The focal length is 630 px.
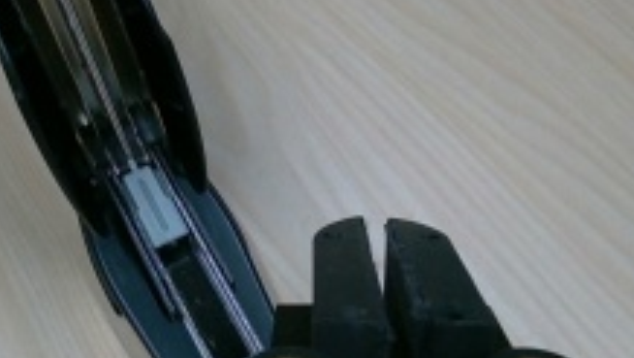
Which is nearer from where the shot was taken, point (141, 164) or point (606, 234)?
point (141, 164)

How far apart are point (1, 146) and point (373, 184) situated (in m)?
0.155

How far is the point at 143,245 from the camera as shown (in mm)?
201

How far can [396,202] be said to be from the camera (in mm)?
261

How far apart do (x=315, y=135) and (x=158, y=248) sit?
0.324 feet

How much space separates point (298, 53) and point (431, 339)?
0.779ft

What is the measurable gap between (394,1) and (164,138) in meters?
0.155

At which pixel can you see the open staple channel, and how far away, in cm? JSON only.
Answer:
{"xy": [97, 74], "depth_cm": 19.6}

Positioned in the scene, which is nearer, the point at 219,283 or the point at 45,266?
the point at 219,283

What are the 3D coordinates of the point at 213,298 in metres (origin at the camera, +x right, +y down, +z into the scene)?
(-0.033, 0.038, 0.200)

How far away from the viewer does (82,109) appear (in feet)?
0.655

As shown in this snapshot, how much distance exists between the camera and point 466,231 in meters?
0.255

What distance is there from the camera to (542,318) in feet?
0.777

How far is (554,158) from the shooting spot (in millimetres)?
276

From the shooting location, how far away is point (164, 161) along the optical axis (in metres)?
0.215

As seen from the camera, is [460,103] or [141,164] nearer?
[141,164]

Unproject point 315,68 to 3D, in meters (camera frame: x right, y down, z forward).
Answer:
(-0.001, -0.050, 0.295)

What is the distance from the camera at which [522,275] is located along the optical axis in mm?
246
